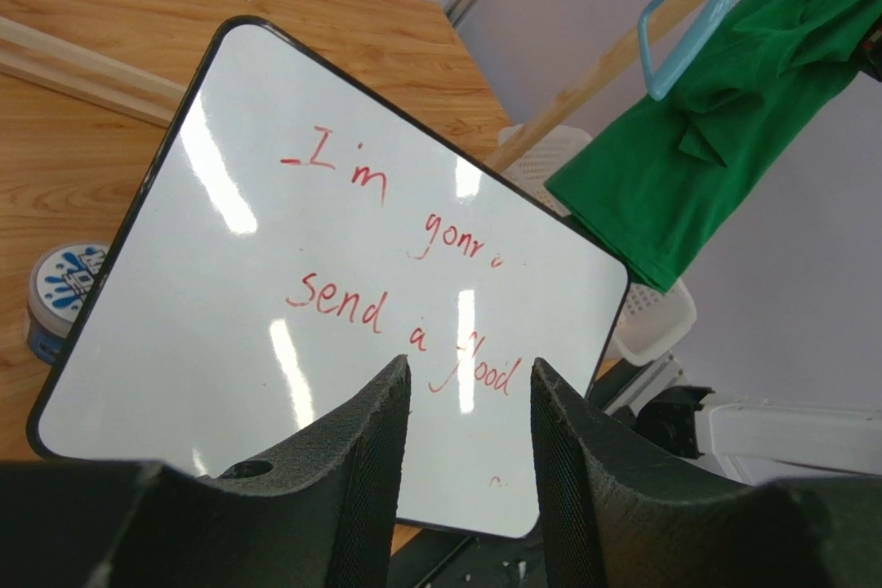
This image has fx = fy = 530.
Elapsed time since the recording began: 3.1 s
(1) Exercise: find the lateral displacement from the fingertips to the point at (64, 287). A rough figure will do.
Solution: Left by 247 mm.
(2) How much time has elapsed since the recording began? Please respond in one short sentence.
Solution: The elapsed time since the recording began is 3.1 s.
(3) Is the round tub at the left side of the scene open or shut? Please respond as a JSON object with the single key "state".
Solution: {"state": "shut"}
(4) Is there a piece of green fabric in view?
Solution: Yes, there is.
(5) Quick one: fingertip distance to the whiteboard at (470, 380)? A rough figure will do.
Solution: 311 mm.
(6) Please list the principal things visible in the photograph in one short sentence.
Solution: The view contains a whiteboard with handwriting, a round tub, green cloth, white perforated basketwork, wooden strips, and black gripper fingers.
